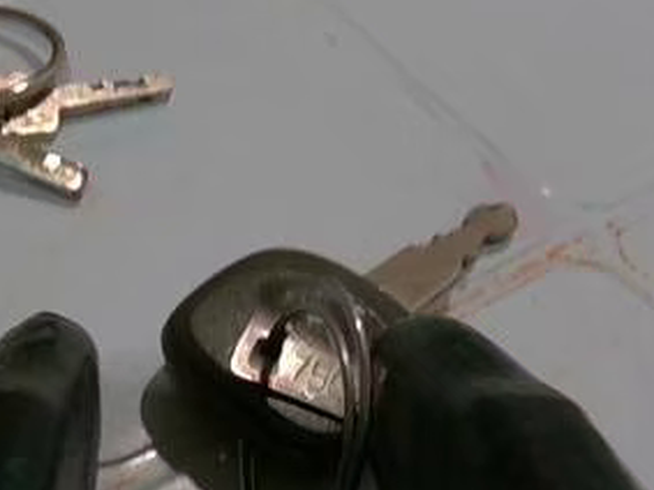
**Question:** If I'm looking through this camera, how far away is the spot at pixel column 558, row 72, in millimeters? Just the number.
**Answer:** 212

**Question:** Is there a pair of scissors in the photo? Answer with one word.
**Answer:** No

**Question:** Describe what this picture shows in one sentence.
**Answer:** A dark-headed key on a metal ring is near two dark gripper fingers above a grey surface, with more metal keys on a ring at the upper left.

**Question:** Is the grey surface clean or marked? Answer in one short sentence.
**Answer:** The surface is marked with lines and reddish-brown stains.

